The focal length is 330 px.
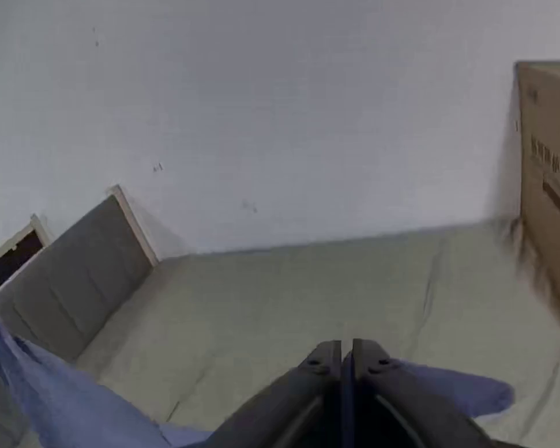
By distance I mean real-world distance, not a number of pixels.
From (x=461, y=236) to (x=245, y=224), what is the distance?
0.755 metres

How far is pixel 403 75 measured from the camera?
789mm

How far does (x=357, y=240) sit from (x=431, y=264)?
0.936ft

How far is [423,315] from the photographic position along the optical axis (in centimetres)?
70.6

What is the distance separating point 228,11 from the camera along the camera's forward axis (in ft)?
2.737

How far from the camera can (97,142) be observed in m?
1.250

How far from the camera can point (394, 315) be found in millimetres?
743

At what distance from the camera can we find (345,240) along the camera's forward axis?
3.620ft

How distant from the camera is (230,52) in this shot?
902 millimetres

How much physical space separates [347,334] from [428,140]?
1.931ft

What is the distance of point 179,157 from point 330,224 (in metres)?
0.595

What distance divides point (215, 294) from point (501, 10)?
1213 millimetres

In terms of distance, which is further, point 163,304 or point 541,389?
point 163,304

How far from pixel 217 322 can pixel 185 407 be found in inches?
11.51

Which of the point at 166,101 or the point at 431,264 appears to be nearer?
the point at 431,264

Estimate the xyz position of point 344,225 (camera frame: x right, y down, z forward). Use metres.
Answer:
(0.217, 0.006, 1.099)

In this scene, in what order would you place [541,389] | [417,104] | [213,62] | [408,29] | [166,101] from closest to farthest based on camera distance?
[541,389] < [408,29] < [417,104] < [213,62] < [166,101]

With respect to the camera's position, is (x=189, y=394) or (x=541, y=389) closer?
(x=541, y=389)

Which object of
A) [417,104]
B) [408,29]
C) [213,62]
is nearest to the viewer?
[408,29]

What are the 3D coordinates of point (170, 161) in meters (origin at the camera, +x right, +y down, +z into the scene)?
(-0.414, -0.228, 1.179)

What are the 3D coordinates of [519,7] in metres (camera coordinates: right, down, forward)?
(0.601, -0.580, 0.569)

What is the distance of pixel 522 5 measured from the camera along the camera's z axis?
56.3 centimetres

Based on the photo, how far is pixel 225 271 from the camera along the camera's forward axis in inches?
46.48
